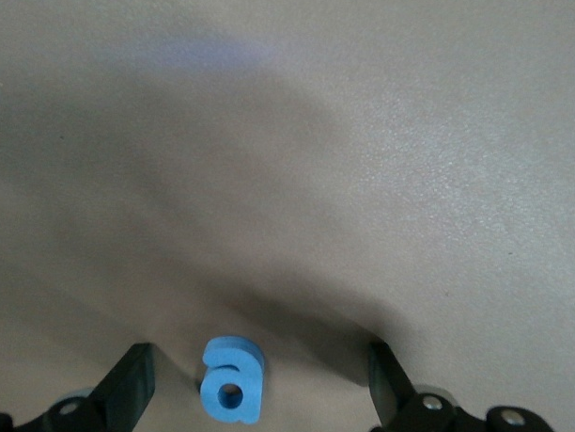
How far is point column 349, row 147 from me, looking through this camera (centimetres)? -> ~12.5 cm
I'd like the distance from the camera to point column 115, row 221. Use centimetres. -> ~13.1 cm
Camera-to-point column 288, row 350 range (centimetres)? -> ~14.2 cm
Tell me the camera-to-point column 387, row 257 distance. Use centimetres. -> ~13.4 cm
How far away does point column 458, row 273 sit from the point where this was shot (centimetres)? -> ~13.5 cm
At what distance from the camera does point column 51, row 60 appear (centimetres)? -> ~12.0 cm
